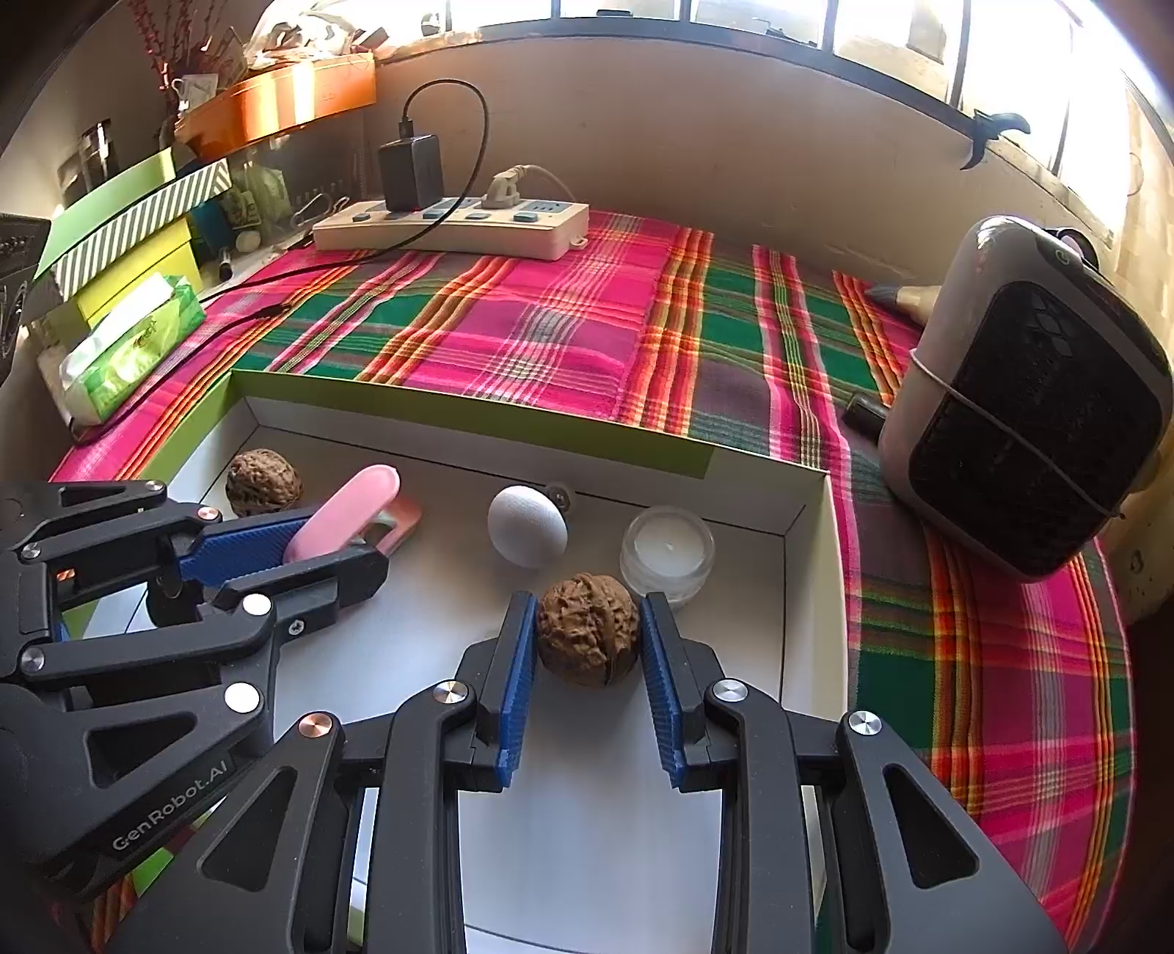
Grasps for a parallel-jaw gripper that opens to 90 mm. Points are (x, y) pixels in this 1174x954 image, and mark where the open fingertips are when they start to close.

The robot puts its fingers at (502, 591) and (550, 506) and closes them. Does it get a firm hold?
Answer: Yes

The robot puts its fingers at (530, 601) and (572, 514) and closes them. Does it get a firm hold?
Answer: Yes

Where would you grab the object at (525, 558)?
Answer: [[469, 542], [591, 542]]

